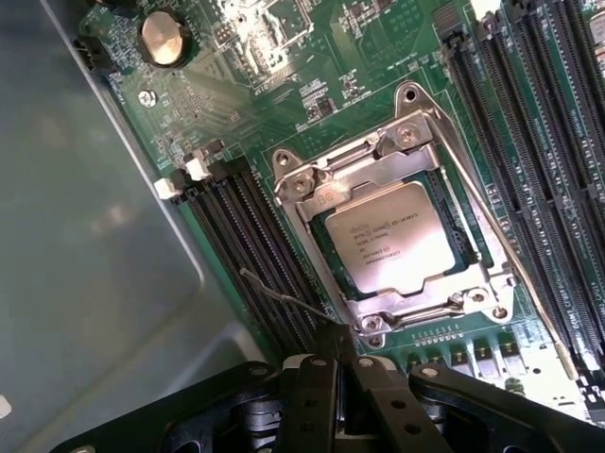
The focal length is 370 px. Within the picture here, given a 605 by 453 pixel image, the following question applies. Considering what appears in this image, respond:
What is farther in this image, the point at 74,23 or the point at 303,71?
the point at 74,23

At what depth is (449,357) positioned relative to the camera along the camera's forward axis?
166 mm

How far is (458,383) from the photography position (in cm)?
9.6

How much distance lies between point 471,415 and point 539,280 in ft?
0.241

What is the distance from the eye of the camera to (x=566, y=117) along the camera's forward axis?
0.118 metres

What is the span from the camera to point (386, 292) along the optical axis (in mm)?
156

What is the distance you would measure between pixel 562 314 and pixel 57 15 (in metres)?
0.243

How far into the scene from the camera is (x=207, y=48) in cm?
15.1

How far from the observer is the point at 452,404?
93mm

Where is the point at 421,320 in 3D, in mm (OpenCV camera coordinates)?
(51, 38, 157)

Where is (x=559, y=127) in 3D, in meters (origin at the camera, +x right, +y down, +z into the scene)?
(0.084, -0.034, 0.120)

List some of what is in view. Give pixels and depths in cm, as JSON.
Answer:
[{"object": "cpu cover", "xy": [425, 160], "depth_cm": 13.2}, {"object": "thin locking lever", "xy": [284, 297], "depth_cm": 18.1}]

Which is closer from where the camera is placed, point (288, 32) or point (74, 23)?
point (288, 32)

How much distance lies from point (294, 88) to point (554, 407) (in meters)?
0.174

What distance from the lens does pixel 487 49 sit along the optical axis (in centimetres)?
11.7

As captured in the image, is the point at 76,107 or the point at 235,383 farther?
the point at 76,107

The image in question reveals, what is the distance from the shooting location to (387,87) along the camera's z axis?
13.5 cm
